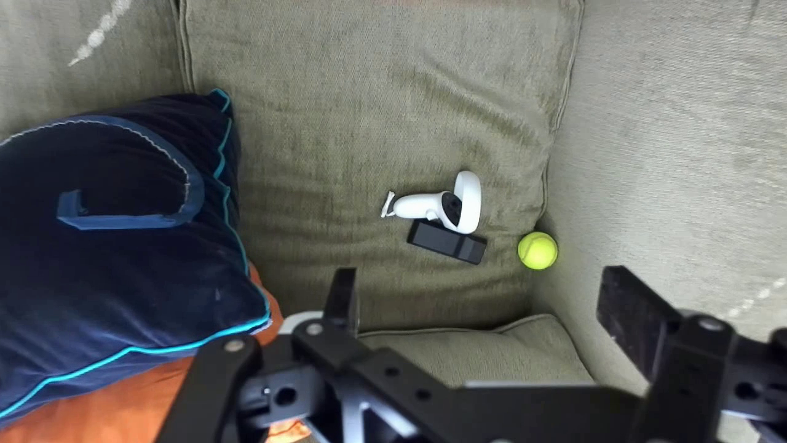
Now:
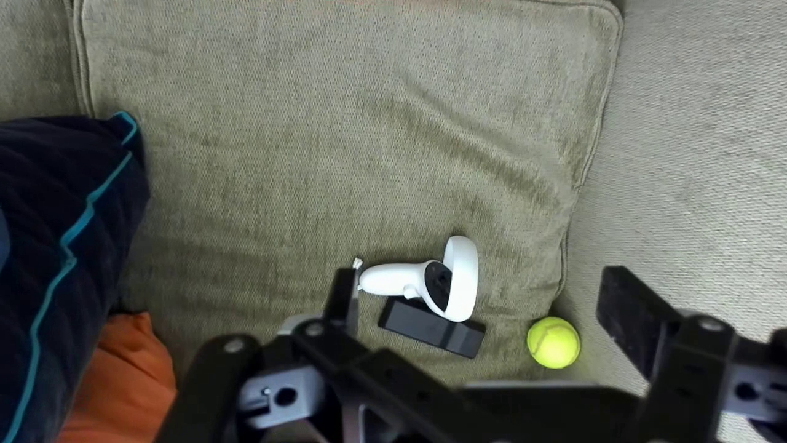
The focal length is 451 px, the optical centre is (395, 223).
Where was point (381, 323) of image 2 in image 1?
[409, 240]
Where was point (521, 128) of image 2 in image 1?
[509, 88]
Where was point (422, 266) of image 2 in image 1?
[439, 195]
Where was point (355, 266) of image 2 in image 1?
[389, 197]
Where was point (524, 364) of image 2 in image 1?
[516, 270]
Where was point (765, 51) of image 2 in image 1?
[673, 29]
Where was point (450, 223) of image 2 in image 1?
[459, 162]
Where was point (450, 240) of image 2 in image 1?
[459, 175]
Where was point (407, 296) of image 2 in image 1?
[428, 218]
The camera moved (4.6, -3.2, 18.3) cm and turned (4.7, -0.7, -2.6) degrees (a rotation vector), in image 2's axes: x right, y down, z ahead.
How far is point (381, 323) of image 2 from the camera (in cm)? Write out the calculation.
Same point in image 1: (409, 240)
Lens distortion: small
With the camera's turn undone = (409, 240) rotated by (-4.7, 0.7, 2.6) degrees = (413, 278)
Parallax in y = 278 - 323 = -45 px
Pixels from centre = 278 - 223 = 55 px
Depth = (focal length * move down - pixels from centre * move ahead) / parallax = (451 * (-3.2) - 55 * 18.3) / (-45) = (-1443.2 - 1006.5) / (-45) = -2449.7 / (-45) = 54.4 cm
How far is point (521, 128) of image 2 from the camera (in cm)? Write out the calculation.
Same point in image 1: (509, 88)
Lens distortion: small
With the camera's turn undone = (509, 88) rotated by (-4.7, 0.7, 2.6) degrees = (518, 132)
Parallax in y = 132 - 128 = 4 px, too small to triangulate
Depth by eye: about 50.9 cm
